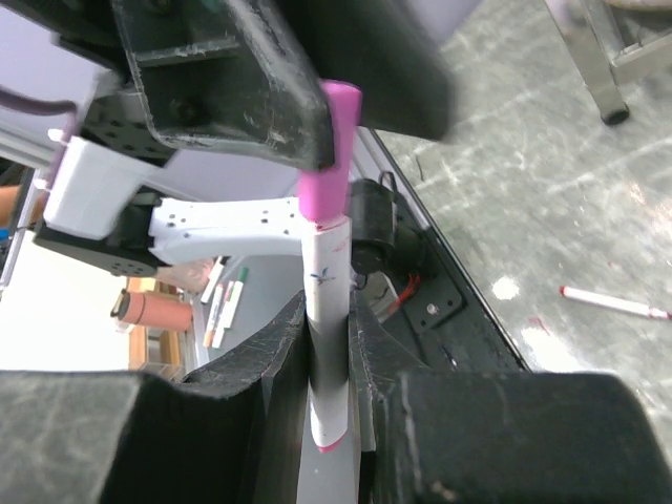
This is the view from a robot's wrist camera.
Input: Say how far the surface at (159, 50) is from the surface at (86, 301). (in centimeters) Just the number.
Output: 263.6
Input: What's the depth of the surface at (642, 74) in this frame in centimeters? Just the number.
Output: 35.0
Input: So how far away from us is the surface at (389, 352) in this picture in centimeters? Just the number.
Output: 8.9
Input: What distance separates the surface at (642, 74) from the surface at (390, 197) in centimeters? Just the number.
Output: 24.5
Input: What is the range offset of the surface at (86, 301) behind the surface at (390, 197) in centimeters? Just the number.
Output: 187.6
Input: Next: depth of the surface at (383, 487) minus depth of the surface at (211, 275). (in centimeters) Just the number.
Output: -80.9
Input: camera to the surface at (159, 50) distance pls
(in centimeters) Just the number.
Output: 11.5
